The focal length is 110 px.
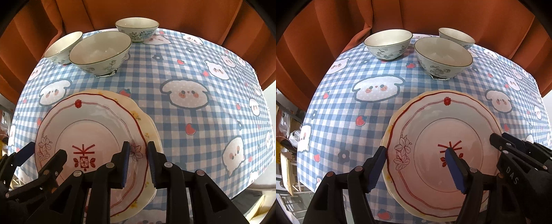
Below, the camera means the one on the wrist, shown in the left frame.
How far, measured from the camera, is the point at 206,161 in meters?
0.158

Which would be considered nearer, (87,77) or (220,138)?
(220,138)

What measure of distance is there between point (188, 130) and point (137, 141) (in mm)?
109

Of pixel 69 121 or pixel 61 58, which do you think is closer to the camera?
pixel 69 121

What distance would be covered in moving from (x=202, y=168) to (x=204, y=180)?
130 millimetres

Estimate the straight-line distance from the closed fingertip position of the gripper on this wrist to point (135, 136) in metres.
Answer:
0.017

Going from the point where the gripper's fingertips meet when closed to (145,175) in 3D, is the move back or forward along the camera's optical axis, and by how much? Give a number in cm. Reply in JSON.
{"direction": "back", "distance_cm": 2.3}

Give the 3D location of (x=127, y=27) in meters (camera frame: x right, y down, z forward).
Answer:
(-0.026, -0.224, 0.189)

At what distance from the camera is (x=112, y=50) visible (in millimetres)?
193

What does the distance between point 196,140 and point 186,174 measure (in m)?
0.124

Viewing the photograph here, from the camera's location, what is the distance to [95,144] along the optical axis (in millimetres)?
139

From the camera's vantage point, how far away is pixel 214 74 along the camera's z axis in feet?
0.778

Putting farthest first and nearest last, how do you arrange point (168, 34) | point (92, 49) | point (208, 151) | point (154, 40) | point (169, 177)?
point (168, 34)
point (154, 40)
point (92, 49)
point (208, 151)
point (169, 177)

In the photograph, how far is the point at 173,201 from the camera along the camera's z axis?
44 millimetres

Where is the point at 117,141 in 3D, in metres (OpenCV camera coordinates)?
(-0.026, 0.031, 0.136)

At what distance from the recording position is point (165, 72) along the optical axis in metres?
0.223

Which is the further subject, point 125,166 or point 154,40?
point 154,40

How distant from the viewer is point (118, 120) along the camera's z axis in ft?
0.436

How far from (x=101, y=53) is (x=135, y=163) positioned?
0.743 ft

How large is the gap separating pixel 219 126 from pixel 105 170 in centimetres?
23.4

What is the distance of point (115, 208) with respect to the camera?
8.8 centimetres

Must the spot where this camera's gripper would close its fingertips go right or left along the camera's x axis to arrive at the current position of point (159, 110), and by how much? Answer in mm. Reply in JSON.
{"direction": "right", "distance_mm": 38}

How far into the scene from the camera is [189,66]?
0.237m

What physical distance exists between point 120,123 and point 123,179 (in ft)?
0.249

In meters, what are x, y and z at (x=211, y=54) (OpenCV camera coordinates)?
(0.285, -0.248, 0.280)

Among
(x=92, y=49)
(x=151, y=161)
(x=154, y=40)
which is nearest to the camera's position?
(x=151, y=161)

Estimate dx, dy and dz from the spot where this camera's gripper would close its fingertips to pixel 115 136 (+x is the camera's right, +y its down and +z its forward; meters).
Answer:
(-0.030, -0.013, 0.008)
